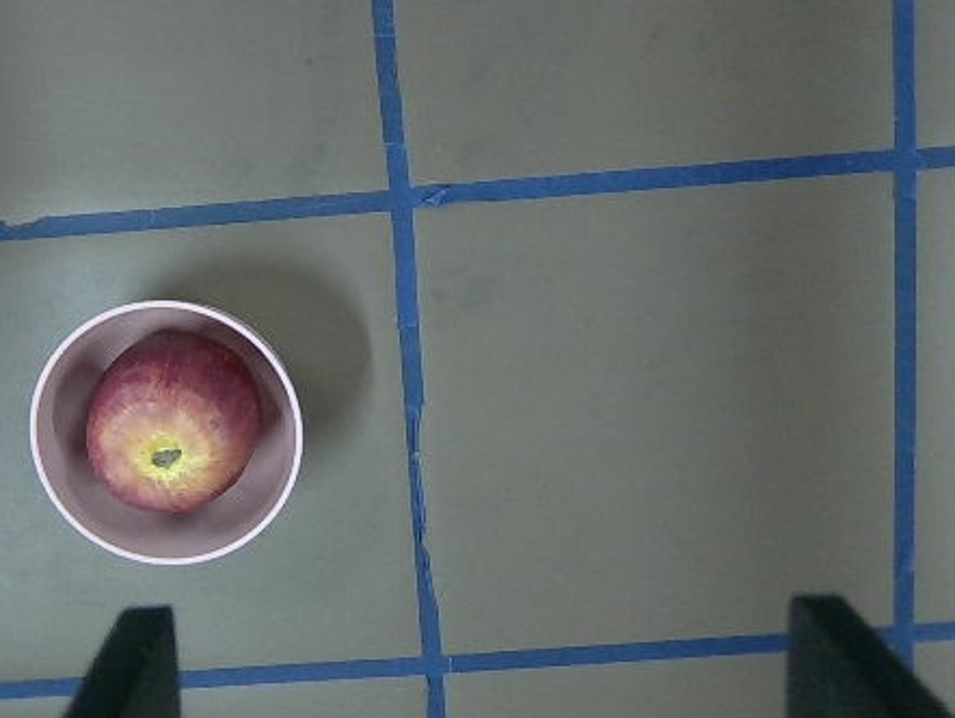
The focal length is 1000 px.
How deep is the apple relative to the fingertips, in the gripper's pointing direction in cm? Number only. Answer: 26.4
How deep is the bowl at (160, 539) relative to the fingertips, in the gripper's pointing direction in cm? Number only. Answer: 29.0
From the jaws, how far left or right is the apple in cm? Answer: left by 11.2
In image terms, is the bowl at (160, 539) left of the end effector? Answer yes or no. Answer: Yes.
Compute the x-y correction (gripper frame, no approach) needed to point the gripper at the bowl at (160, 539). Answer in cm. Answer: left by 12.5 / down by 10.0
